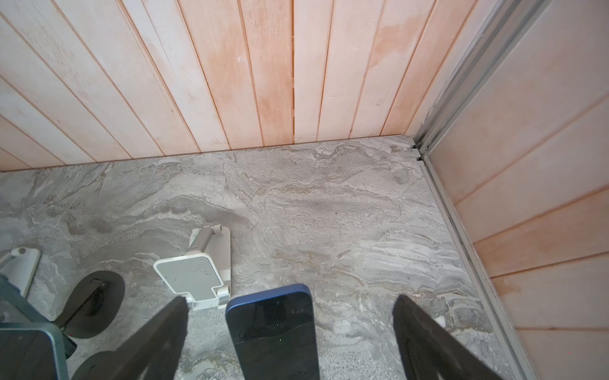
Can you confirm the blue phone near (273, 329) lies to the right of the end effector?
no
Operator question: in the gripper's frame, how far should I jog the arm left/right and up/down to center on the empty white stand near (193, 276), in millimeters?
116 left; 125 down
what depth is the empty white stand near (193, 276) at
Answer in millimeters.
264
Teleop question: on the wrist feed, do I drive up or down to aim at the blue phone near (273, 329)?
down
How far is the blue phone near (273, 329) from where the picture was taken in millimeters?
179
